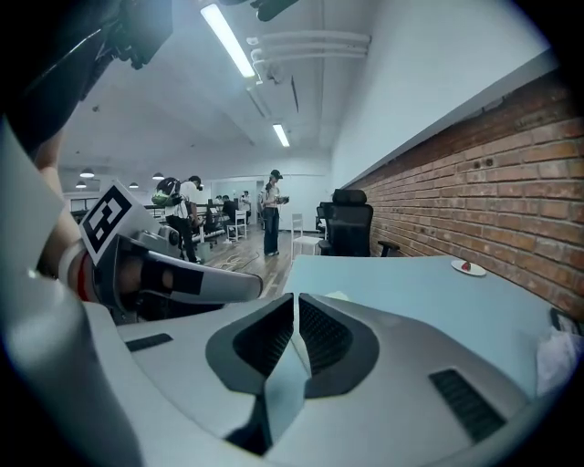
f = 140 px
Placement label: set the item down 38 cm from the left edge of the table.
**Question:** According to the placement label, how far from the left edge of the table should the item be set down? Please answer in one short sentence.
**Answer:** The item should be set down 38 cm from the left edge of the table.

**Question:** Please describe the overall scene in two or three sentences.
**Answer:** The photo shows an indoor workspace seen from behind a gripper, with a light blue table in front and a brick wall to the right. Several people, chairs and desks are visible in the background beneath bright ceiling lights.

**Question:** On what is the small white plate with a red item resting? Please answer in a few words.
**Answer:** On the light blue table.

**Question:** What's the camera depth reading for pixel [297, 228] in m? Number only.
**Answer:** 2.33

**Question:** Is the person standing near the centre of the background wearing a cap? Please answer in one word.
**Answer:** Yes

